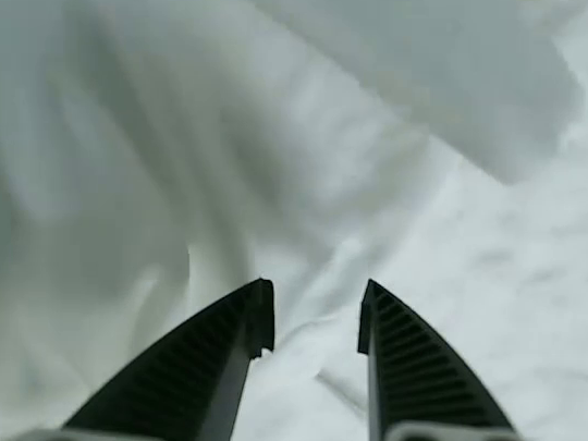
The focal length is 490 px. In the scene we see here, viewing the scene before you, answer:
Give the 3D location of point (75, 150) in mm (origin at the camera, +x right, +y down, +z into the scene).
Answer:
(-58, -18, 131)

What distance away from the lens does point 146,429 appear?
3.21 inches

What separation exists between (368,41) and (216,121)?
1.63 inches

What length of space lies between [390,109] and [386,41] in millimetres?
16

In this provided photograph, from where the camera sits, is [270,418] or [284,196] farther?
[270,418]

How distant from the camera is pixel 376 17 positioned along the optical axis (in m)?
0.109

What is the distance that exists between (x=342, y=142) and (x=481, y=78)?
0.035 metres

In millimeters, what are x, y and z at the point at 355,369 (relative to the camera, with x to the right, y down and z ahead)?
(21, 51, 168)

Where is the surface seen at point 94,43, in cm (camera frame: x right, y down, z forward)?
(-4.6, -4.1, 11.6)

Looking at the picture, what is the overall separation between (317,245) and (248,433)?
3.77 inches

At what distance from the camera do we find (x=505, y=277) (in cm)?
14.2

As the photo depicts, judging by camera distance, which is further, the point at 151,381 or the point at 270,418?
the point at 270,418

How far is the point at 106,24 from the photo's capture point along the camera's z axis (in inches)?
4.46

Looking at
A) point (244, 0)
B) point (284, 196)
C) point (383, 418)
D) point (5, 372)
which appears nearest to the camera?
point (383, 418)

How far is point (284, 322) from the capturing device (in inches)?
6.26

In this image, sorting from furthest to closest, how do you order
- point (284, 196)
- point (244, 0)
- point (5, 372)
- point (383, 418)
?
1. point (5, 372)
2. point (284, 196)
3. point (244, 0)
4. point (383, 418)

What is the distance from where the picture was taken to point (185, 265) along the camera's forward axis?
15.1 centimetres

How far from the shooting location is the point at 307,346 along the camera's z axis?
16.4cm

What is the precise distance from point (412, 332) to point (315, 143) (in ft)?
0.170

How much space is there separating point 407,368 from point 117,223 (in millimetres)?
92

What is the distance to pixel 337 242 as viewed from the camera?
5.55 inches

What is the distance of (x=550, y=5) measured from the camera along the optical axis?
0.346 ft

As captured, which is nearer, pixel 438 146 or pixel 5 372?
pixel 438 146
